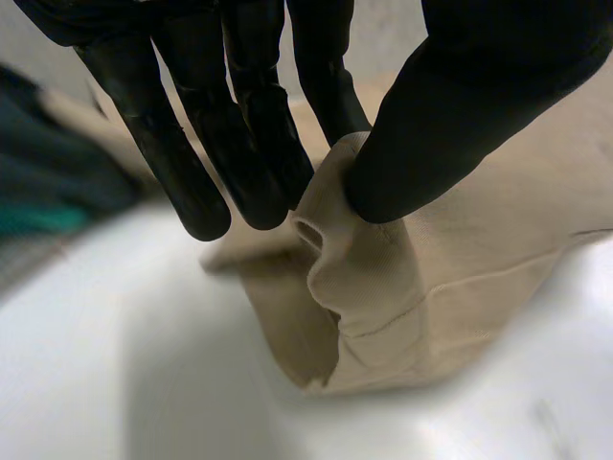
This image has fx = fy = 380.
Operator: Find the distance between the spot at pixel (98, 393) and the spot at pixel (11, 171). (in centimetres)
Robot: It comes to 15.5 centimeters.
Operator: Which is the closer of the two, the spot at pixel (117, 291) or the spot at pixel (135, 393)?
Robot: The spot at pixel (135, 393) sits closer.
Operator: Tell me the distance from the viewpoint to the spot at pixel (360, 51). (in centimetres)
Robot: About 77.0 centimeters from the camera.
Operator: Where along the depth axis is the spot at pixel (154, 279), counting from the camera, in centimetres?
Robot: Somewhere near 25.1 centimeters.
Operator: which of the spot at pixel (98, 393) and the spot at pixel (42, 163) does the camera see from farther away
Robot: The spot at pixel (42, 163) is the farther one.
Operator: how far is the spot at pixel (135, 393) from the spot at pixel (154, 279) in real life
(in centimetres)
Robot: It comes to 8.6 centimeters.
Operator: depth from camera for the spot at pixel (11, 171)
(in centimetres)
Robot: Maybe 23.5 centimeters.
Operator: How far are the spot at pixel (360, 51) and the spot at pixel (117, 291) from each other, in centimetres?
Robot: It comes to 70.9 centimeters.
